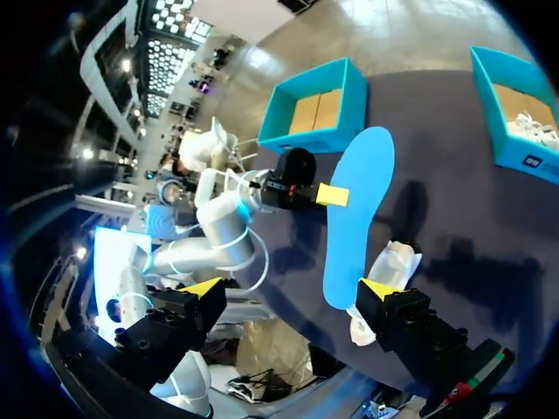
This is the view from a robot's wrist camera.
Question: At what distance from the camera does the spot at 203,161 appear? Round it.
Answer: I'd estimate 79 inches.

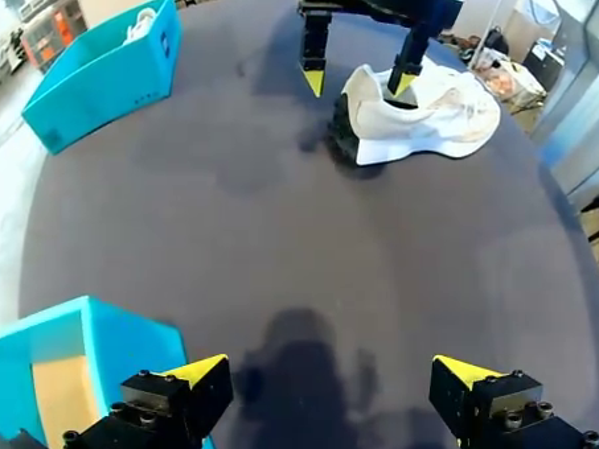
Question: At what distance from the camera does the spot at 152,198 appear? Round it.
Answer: I'd estimate 13 inches.

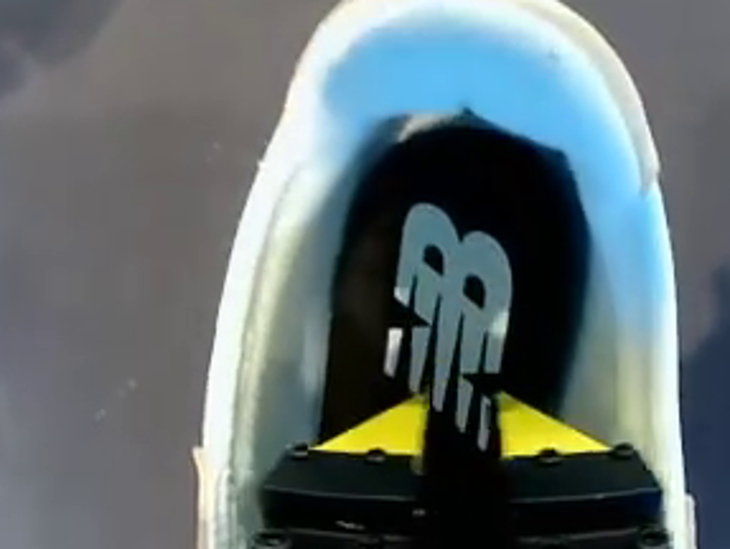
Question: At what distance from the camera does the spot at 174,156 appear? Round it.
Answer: I'd estimate 7 inches.

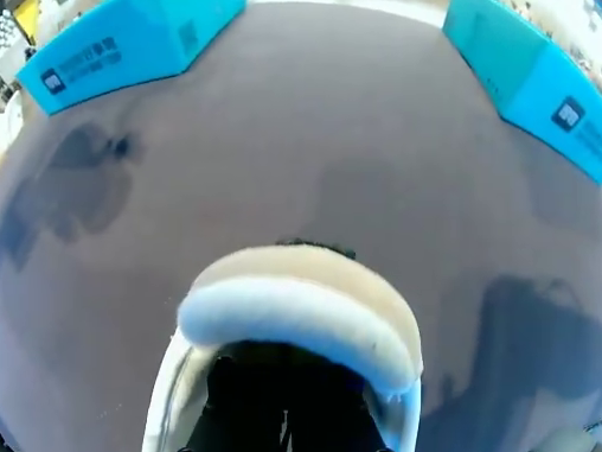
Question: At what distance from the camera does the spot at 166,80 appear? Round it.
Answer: I'd estimate 10 inches.

